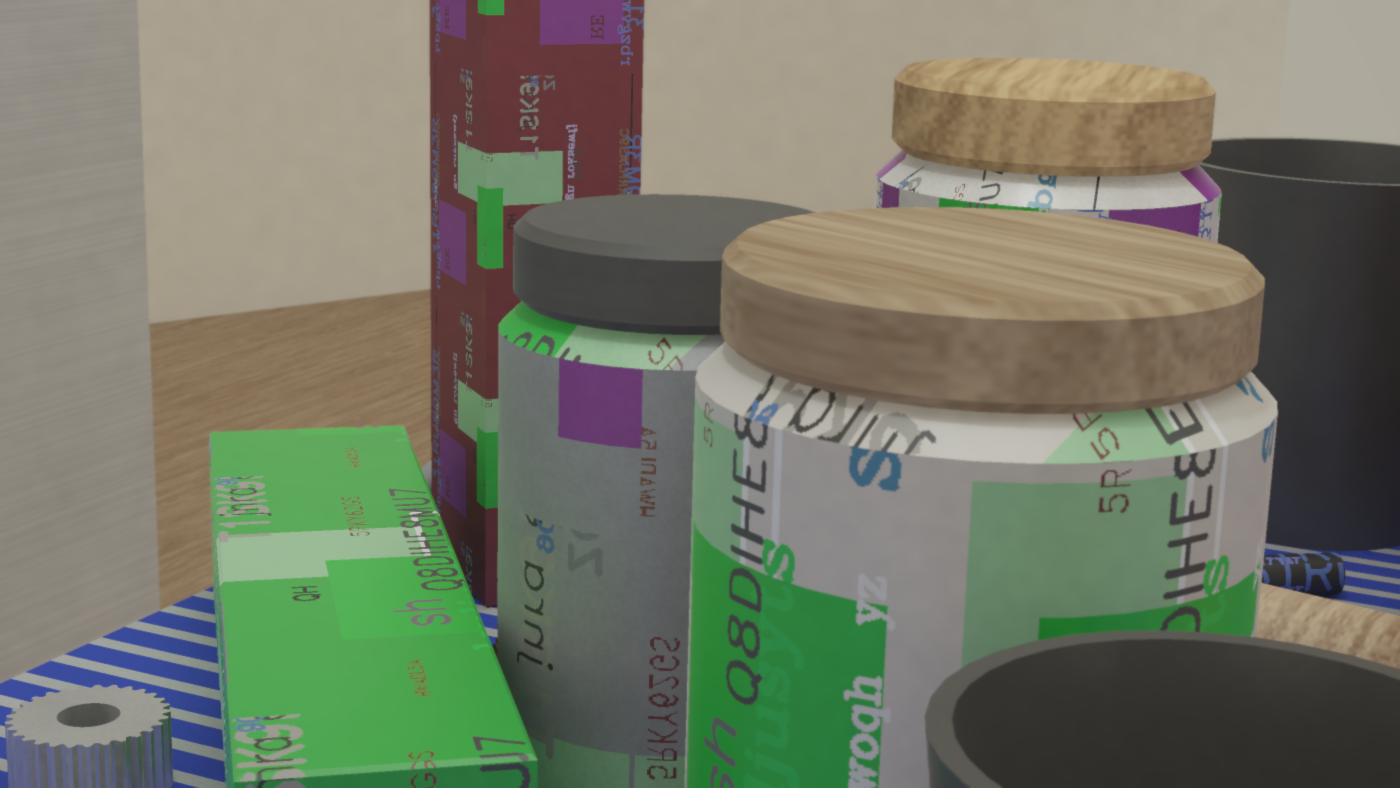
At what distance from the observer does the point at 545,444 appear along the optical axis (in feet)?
1.214

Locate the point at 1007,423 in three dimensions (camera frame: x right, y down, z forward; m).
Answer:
(0.040, 0.004, 0.279)

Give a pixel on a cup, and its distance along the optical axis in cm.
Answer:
(1323, 327), 55.1 cm

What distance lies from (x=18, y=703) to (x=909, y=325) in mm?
251

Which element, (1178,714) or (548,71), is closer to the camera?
(1178,714)

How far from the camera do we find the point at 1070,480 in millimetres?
277

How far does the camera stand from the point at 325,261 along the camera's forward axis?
399.5 cm

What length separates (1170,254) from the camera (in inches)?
12.28

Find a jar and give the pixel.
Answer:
(956, 470)

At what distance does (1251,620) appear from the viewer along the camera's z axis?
12.04 inches

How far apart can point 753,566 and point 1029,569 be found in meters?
0.040

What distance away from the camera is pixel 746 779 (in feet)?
1.001

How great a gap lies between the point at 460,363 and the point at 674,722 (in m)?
0.163

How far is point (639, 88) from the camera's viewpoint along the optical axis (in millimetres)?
496

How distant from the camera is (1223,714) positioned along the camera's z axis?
10.46 inches

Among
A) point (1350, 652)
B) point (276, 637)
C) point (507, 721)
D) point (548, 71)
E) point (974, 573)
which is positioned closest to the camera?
point (974, 573)

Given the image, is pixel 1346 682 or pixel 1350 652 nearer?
pixel 1346 682

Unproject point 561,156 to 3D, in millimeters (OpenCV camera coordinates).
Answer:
(-32, -54, 492)

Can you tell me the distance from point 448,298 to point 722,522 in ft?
0.749
